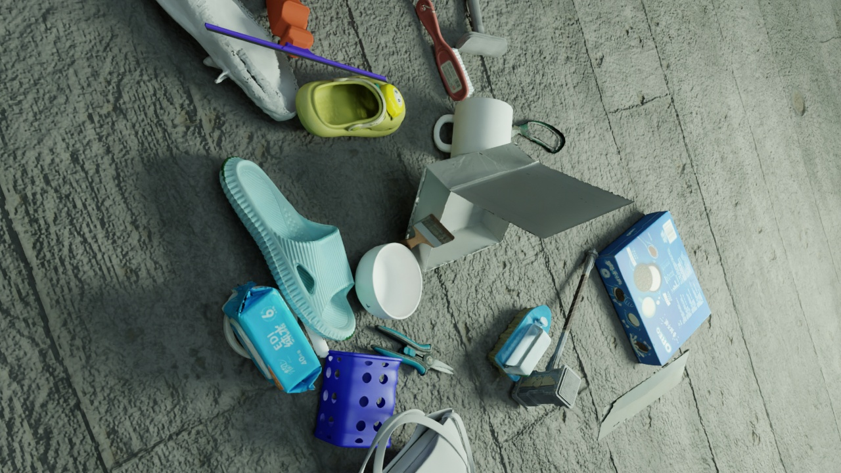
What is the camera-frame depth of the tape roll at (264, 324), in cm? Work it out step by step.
Opposite edges: (264, 286), (264, 367)
True span across the line of sight ≈ 10.4 cm
Apparent span = 367 - 286 = 81 px
Focal length ≈ 600 px
Distance = focal length · true span / apparent span = 600 · 10.4 / 81 = 77.0 cm
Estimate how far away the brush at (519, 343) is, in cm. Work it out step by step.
Opposite edges: (549, 309), (500, 371)
True span across the line of sight ≈ 12.7 cm
Apparent span = √((549 - 500)² + (371 - 309)²) = 79 px
Distance = focal length · true span / apparent span = 600 · 12.7 / 79 = 96.5 cm
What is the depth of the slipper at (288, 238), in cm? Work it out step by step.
Opposite edges: (239, 157), (344, 340)
True span across the line of sight ≈ 26.5 cm
Apparent span = √((344 - 239)² + (340 - 157)²) = 211 px
Distance = focal length · true span / apparent span = 600 · 26.5 / 211 = 75.4 cm
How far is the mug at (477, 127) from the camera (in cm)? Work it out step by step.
Opposite edges: (432, 134), (513, 116)
True span across the line of sight ≈ 13.0 cm
Apparent span = √((513 - 432)² + (134 - 116)²) = 83 px
Distance = focal length · true span / apparent span = 600 · 13.0 / 83 = 94.0 cm
